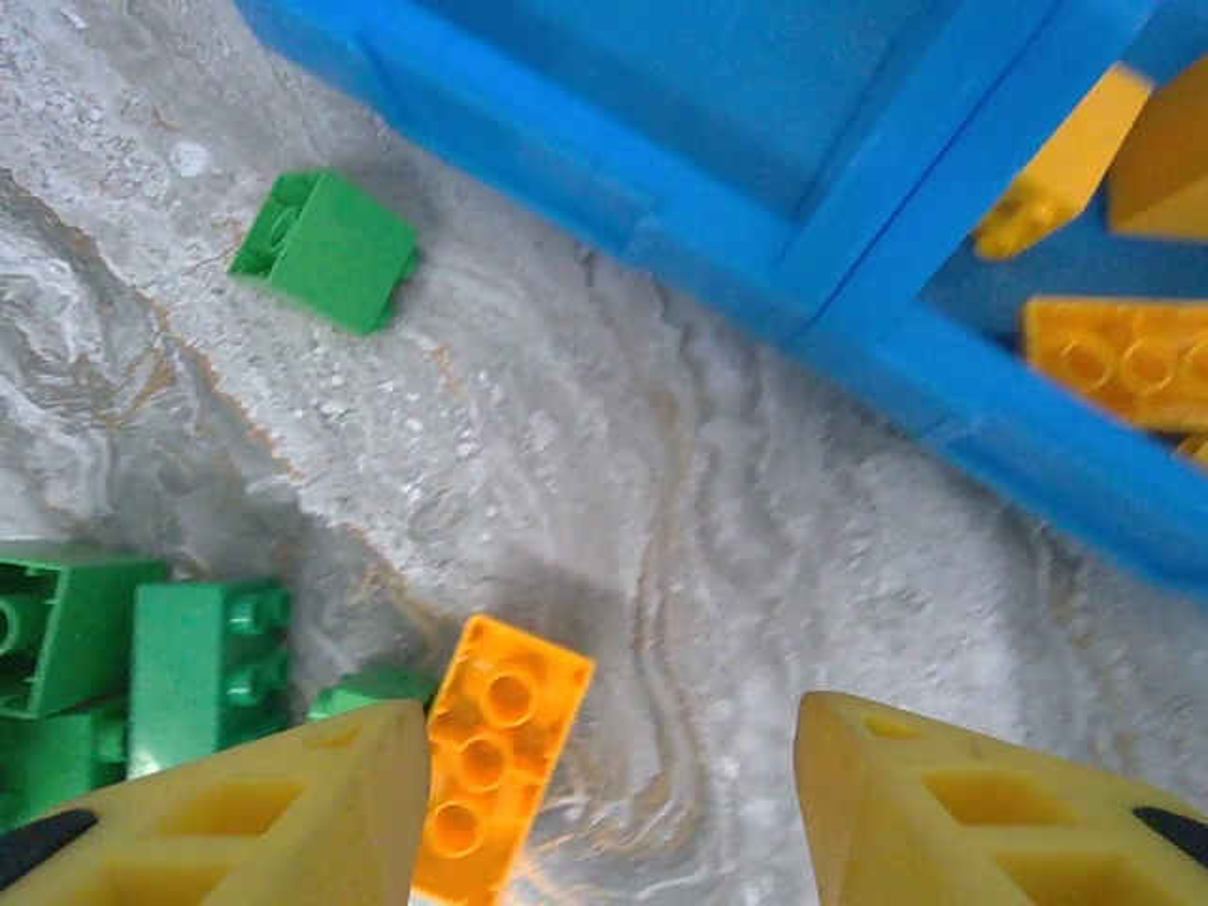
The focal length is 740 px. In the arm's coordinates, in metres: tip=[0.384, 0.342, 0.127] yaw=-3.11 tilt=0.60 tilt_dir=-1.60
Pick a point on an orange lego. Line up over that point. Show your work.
Orange lego: pixel (510, 697)
Spot straight below the gripper: (597, 647)
Gap right in the image ≈ -0.021 m
Gap up in the image ≈ -0.009 m
Image right, in the arm's axes = (cos(yaw), sin(yaw)) = (cos(-3.11), sin(-3.11)) = (-1.000, -0.032)
Image up, in the arm's axes = (-sin(yaw), cos(yaw)) = (0.032, -1.000)
Move = gap right * image right + gap up * image up = -0.021 * (-1.000, -0.032) + (-0.009) * (0.032, -1.000) = (0.021, 0.010) m
New position = tip + move = (0.384, 0.342) + (0.021, 0.010) = (0.405, 0.352) m
Length of the move = sqrt(0.021^2 + 0.010^2) = 0.023 m
Lined up before the move (within 0.02 m)? 0.023 >= 0.02, so no
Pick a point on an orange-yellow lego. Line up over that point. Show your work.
Orange-yellow lego: pixel (1059, 180)
Spot straight below the gripper: (597, 647)
Gap right in the image ≈ 0.114 m
Gap up in the image ≈ 0.111 m
Image right, in the arm's axes = (cos(yaw), sin(yaw)) = (cos(-3.11), sin(-3.11)) = (-1.000, -0.032)
Image up, in the arm's axes = (-sin(yaw), cos(yaw)) = (0.032, -1.000)
Move = gap right * image right + gap up * image up = 0.114 * (-1.000, -0.032) + 0.111 * (0.032, -1.000) = (-0.110, -0.115) m
New position = tip + move = (0.384, 0.342) + (-0.110, -0.115) = (0.274, 0.227) m
Length of the move = sqrt((-0.110)^2 + (-0.115)^2) = 0.159 m
Lined up before the move (within 0.02 m)? 0.159 >= 0.02, so no
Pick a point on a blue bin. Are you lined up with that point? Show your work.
Blue bin: pixel (795, 159)
Spot straight below the gripper: (597, 647)
Gap right in the image ≈ 0.058 m
Gap up in the image ≈ 0.133 m
Image right, in the arm's axes = (cos(yaw), sin(yaw)) = (cos(-3.11), sin(-3.11)) = (-1.000, -0.032)
Image up, in the arm's axes = (-sin(yaw), cos(yaw)) = (0.032, -1.000)
Move = gap right * image right + gap up * image up = 0.058 * (-1.000, -0.032) + 0.133 * (0.032, -1.000) = (-0.054, -0.135) m
New position = tip + move = (0.384, 0.342) + (-0.054, -0.135) = (0.330, 0.207) m
Length of the move = sqrt((-0.054)^2 + (-0.135)^2) = 0.145 m
Lined up (within 0.02 m)? 0.145 >= 0.02, so no
